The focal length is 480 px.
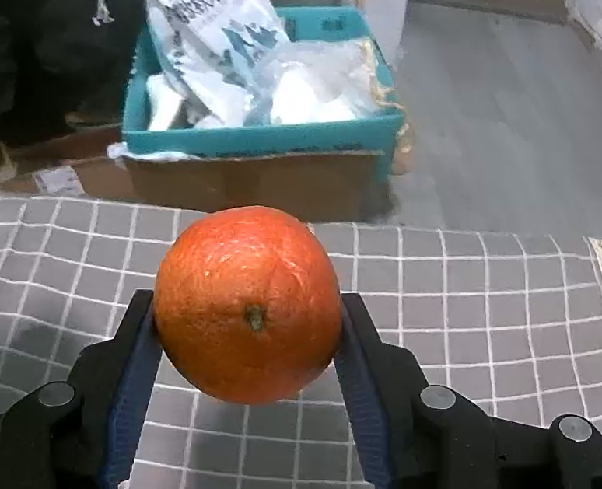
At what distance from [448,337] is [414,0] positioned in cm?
149.0

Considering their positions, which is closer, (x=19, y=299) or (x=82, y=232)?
(x=19, y=299)

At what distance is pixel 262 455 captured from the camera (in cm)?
34.0

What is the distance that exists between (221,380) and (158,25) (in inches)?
21.73

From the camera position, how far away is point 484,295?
410 millimetres

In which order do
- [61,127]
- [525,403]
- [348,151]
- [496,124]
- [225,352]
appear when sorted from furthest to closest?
[496,124] > [61,127] > [348,151] > [525,403] > [225,352]

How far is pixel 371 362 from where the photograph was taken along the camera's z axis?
93 mm

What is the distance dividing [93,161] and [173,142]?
0.300m

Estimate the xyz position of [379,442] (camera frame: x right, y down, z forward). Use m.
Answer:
(0.014, 0.035, 0.078)

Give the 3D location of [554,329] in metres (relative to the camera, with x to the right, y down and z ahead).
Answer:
(0.233, 0.082, 0.392)

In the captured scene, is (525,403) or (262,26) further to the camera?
(262,26)

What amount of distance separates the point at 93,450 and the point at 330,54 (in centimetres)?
56.2

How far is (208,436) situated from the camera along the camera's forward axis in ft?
1.125

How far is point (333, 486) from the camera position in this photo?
328 mm

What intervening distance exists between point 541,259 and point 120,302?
0.384m

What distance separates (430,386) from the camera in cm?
8.5

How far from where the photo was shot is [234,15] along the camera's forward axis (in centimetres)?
60.8

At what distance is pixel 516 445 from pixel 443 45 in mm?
1491

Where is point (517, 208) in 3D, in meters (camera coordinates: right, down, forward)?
(0.480, -0.067, 0.982)

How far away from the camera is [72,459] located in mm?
66

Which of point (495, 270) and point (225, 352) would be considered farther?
point (495, 270)

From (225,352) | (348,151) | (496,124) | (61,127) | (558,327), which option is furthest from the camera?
(496,124)

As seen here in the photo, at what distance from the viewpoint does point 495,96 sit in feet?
3.999
